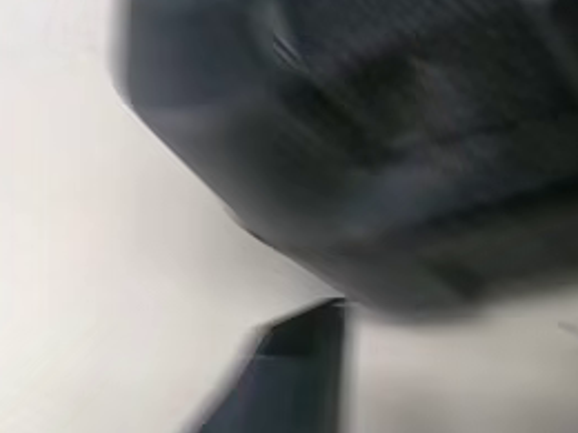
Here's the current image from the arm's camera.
distance camera the point at (307, 18)
Tell me briefly. -> From the viewpoint of this photo, the point at (307, 18) is 3.6 in away.
Report the depth value at the point at (218, 147). Tell me briefly. -> The camera sees the point at (218, 147) at a depth of 4.1 in.
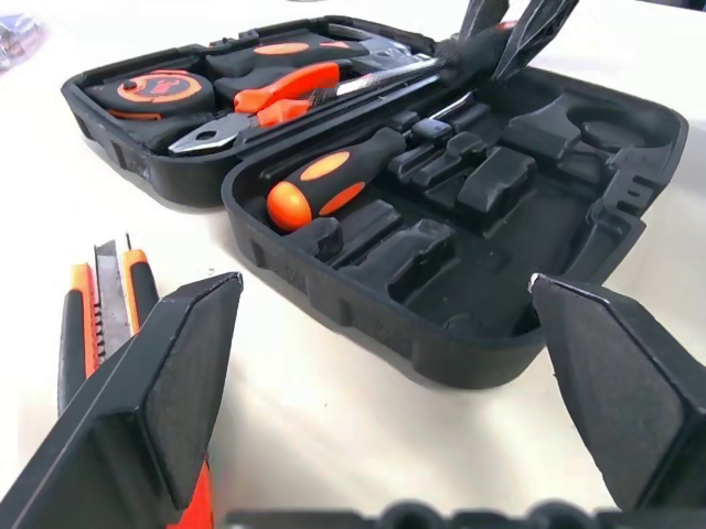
distance camera the point at (293, 317)
Tell me briefly. -> From the viewpoint of this photo, the point at (293, 317) is 6.6 in away.
Report the depth value at the point at (105, 384). Tell me briefly. -> The camera sees the point at (105, 384) at a depth of 2.4 in.
